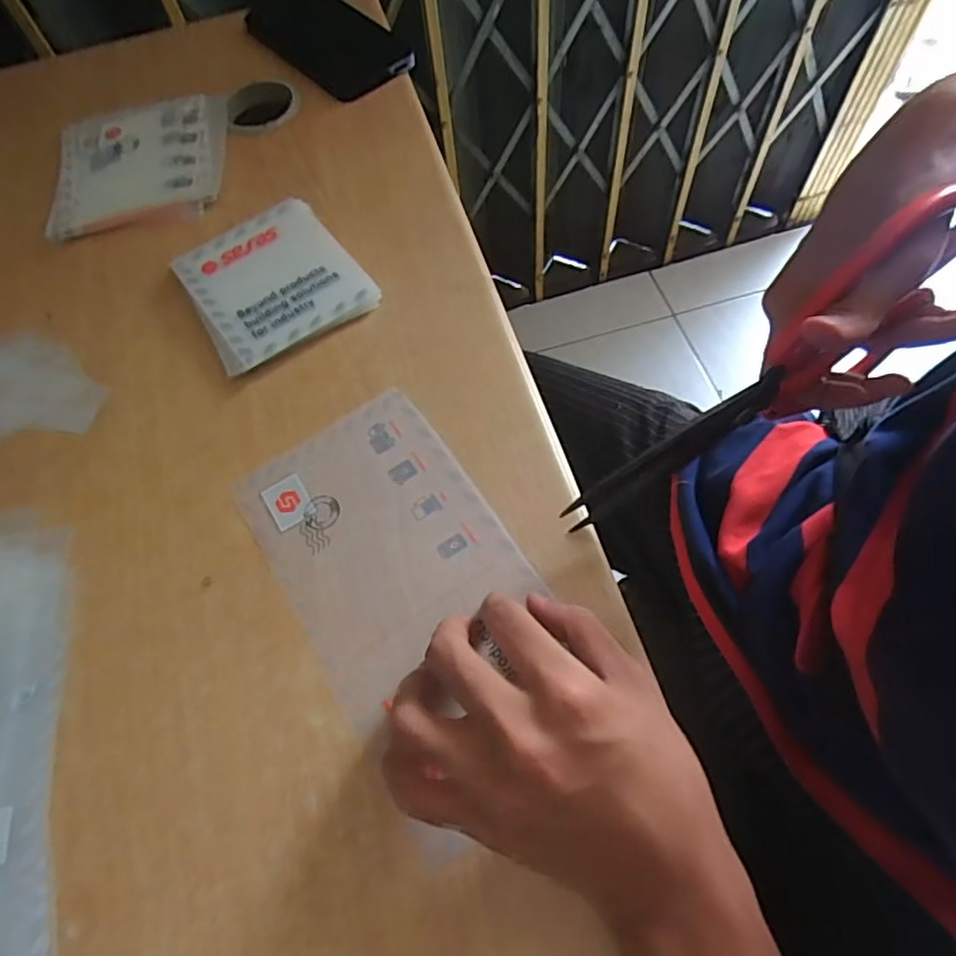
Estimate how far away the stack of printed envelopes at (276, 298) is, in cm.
38.1
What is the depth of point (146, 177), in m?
0.437
